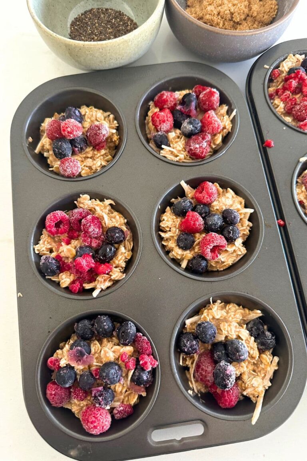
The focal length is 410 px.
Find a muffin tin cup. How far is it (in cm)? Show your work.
Position in the image: (66, 413)
Endpoints: (55, 329), (121, 435)
Size in the image = √((121 − 55)² + (435 − 329)²) = 125 px
Physical size ≈ 6.9 cm
Distance = focal length × physical size ÷ size in the image = 410 × 6.9 ÷ 125 = 22.6 cm
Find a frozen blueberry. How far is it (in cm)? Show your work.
Position in the image: (224, 375)
Endpoints: (222, 360), (226, 390)
Size in the image = √((226 − 222)² + (390 − 360)²) = 30 px
Physical size ≈ 1.6 cm
Distance = focal length × physical size ÷ size in the image = 410 × 1.6 ÷ 30 = 21.9 cm
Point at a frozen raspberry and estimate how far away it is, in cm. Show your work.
Position in the image: (204, 368)
Endpoints: (204, 384), (205, 350)
Size in the image = √((205 − 204)² + (384 − 350)²) = 34 px
Physical size ≈ 1.9 cm
Distance = focal length × physical size ÷ size in the image = 410 × 1.9 ÷ 34 = 22.9 cm
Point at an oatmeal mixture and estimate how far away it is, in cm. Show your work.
Position in the image: (226, 331)
Endpoints: (207, 305), (259, 413)
Size in the image = √((259 − 207)² + (413 − 305)²) = 120 px
Physical size ≈ 6.9 cm
Distance = focal length × physical size ÷ size in the image = 410 × 6.9 ÷ 120 = 23.6 cm
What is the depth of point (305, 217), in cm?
25.6
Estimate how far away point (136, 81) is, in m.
0.29
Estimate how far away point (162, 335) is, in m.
0.23
